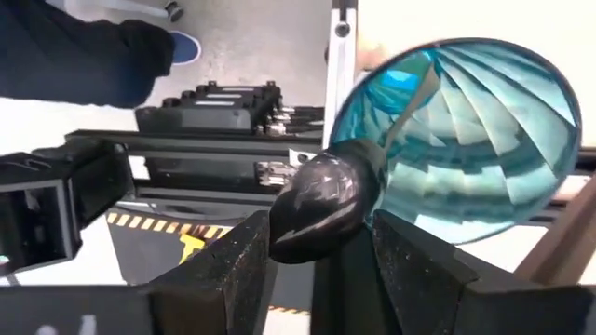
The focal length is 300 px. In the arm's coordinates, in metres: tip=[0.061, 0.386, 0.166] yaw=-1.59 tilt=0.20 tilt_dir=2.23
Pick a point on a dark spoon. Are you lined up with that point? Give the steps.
Dark spoon: at (304, 224)
Spot straight below the gripper: (324, 220)
Offset right in the picture ≈ -0.006 m
Offset up in the picture ≈ 0.005 m
Picture right, in the arm's axes = (cos(yaw), sin(yaw)) = (cos(-1.59), sin(-1.59)) = (-0.019, -1.000)
Picture up, in the arm's axes = (-sin(yaw), cos(yaw)) = (1.000, -0.019)
Move = offset right · picture right + offset up · picture up = -0.006 · (-0.019, -1.000) + 0.005 · (1.000, -0.019) = (0.005, 0.006) m
Goal = tip + move = (0.061, 0.386) + (0.005, 0.006) = (0.066, 0.392) m
Distance to move = √(0.005² + 0.006²) = 0.008 m
Lined up (within 0.02 m)? 0.008 < 0.02, so yes
